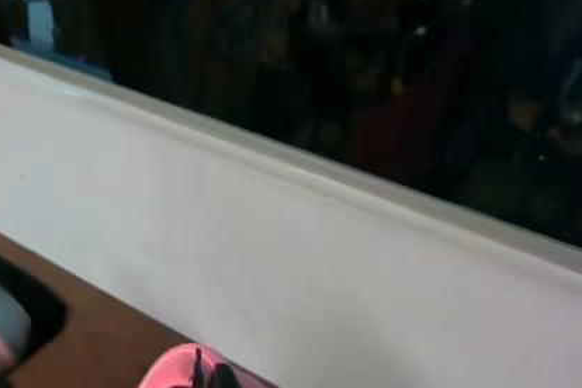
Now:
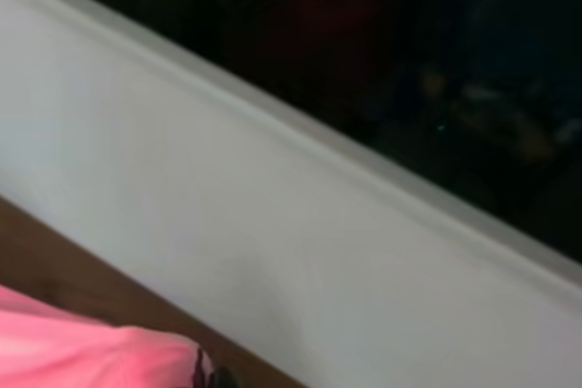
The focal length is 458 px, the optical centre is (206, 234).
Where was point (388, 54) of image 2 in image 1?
[463, 94]
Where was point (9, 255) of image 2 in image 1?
[109, 340]
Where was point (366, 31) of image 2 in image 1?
[434, 77]
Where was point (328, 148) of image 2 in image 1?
[414, 199]
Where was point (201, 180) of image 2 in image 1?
[285, 248]
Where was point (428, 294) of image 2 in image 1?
[564, 345]
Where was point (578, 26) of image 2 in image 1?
out of view
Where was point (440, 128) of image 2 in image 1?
[540, 160]
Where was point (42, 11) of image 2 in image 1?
[119, 115]
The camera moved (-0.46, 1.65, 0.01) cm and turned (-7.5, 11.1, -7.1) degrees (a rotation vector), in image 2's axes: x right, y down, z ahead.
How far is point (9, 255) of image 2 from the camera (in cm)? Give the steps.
Same point in image 1: (109, 340)
Lens distortion: small
With the camera's turn undone = (109, 340) rotated by (7.5, -11.1, 7.1) degrees = (5, 264)
Parallax in y = 264 - 255 = 9 px, too small to triangulate
Depth: about 74.4 cm
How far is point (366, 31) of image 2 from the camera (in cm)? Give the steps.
Same point in image 1: (434, 77)
Lens distortion: small
With the camera's turn undone = (434, 77) rotated by (7.5, -11.1, 7.1) degrees = (360, 46)
Parallax in y = 46 - 31 = 15 px
Pixels from centre = 46 - 234 = -188 px
Depth = (focal length * move down - pixels from centre * move ahead) / parallax = (458 * 1.65 - (-188) * 0.01) / 15 = (755.7 - (-1.88)) / 15 = 757.58 / 15 = 50.5 cm
